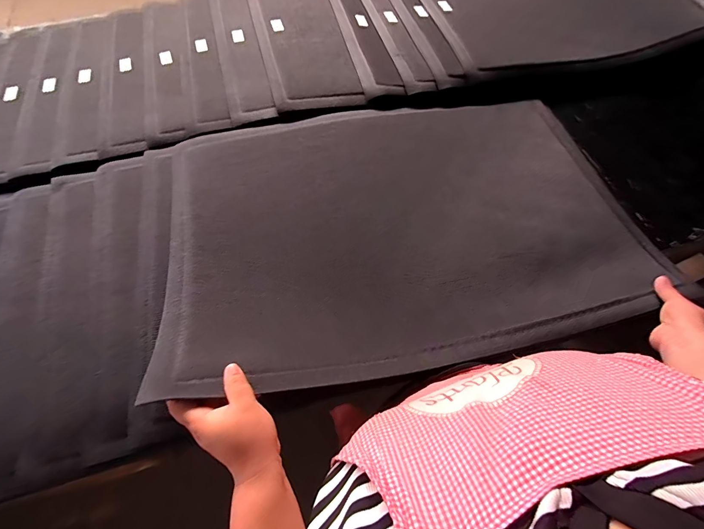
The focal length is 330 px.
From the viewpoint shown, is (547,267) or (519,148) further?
(519,148)

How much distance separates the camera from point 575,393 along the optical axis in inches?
10.16

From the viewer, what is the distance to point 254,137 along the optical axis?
68.9cm

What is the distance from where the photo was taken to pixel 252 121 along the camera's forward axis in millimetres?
714

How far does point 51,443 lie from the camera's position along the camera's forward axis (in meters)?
0.469

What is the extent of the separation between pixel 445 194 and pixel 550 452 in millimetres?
507

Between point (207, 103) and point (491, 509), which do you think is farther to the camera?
point (207, 103)

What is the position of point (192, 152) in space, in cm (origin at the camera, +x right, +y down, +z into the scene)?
(-32.5, -22.7, 67.6)

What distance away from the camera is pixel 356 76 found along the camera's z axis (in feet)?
2.538

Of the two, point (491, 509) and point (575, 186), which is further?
point (575, 186)

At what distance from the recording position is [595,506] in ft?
0.577

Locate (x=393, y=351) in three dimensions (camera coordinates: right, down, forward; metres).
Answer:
(0.060, 0.124, 0.474)

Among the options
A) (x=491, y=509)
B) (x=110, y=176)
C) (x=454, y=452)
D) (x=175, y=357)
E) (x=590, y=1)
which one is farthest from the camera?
(x=590, y=1)

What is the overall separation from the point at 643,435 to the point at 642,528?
68mm

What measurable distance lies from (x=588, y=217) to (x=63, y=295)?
0.975 metres

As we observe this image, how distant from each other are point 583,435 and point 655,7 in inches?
57.61

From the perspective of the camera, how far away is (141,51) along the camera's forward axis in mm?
831

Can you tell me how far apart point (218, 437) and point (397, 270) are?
0.358m

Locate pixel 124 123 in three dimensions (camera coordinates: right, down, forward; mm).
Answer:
(-506, -313, 736)

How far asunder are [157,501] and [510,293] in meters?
1.653

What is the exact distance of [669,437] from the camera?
206 millimetres

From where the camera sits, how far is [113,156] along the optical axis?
2.318 ft

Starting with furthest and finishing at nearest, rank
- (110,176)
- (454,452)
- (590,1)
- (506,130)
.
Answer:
(590,1) → (506,130) → (110,176) → (454,452)
